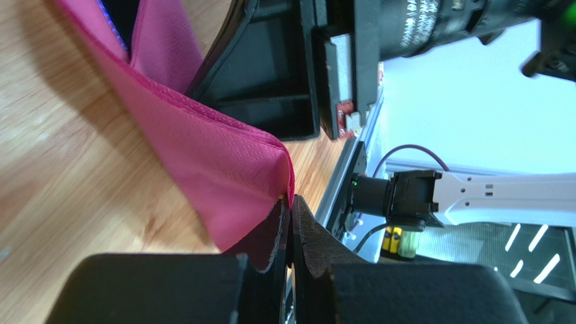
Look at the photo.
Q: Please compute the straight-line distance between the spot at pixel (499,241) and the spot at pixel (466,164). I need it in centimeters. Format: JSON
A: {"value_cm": 424.9}
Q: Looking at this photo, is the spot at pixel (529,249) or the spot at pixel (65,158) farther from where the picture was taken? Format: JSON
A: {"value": "spot at pixel (529,249)"}
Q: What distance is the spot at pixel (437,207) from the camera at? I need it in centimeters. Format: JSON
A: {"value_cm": 39.0}
